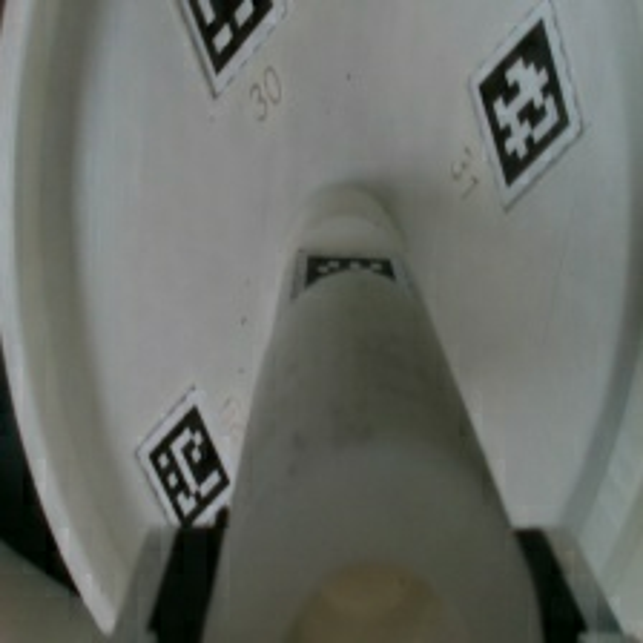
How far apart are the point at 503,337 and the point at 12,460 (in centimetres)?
16.8

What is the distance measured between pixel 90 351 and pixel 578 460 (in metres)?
0.161

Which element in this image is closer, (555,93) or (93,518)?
(555,93)

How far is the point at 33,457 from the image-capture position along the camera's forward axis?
0.461 ft

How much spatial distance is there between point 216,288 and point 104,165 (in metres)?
0.038

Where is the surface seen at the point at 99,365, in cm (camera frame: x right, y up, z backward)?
(-7.4, -0.9, -14.8)

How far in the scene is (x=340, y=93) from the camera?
13.2cm

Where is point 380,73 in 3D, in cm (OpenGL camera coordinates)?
(1.6, 4.0, -13.1)

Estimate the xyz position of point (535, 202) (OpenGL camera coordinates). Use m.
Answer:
(0.063, 0.019, -0.137)

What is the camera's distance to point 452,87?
13.2 cm

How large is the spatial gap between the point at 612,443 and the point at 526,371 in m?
0.031

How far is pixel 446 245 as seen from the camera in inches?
5.51

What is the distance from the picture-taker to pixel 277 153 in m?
0.136

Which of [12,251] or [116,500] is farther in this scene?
[116,500]

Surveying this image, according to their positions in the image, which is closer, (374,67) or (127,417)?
(374,67)

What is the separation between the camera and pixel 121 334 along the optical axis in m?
0.146

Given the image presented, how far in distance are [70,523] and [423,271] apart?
12.2cm

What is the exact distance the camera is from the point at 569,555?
0.279ft

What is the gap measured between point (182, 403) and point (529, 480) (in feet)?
0.386

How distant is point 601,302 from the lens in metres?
0.143

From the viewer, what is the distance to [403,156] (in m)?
0.135
